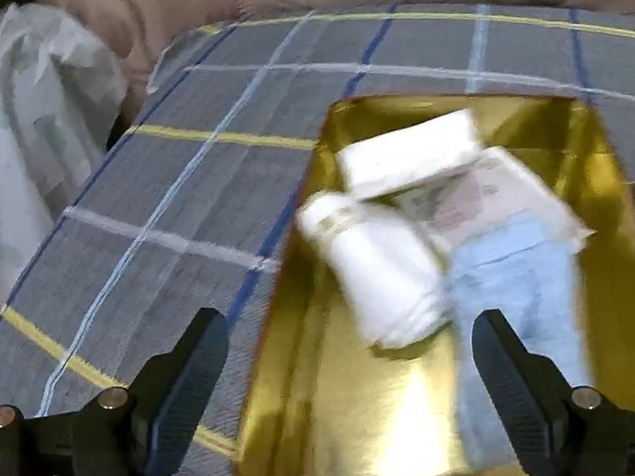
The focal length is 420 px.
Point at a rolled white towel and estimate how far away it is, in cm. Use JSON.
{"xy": [384, 267], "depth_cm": 18.3}
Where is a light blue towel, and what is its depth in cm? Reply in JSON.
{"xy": [519, 307], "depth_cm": 16.5}
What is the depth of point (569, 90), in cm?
31.4
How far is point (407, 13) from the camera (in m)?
0.43
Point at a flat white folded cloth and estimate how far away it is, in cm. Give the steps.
Position in the image: (410, 151)
Opposite edges: (343, 178), (478, 135)
Size in pixels = sqrt((478 - 343)^2 + (178 - 135)^2) = 142 px
Physical size: about 7.0 cm
Depth = focal length * physical size / size in pixels = 420 * 7.0 / 142 = 20.7 cm
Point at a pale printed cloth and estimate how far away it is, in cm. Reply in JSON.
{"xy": [491, 199], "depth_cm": 23.3}
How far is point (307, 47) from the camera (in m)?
0.42
